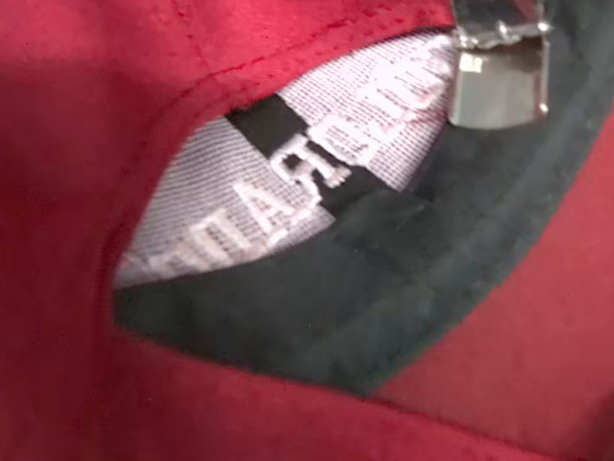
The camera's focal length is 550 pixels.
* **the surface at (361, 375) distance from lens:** 9.4 centimeters
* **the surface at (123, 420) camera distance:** 9.4 centimeters
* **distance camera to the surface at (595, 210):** 9.2 centimeters
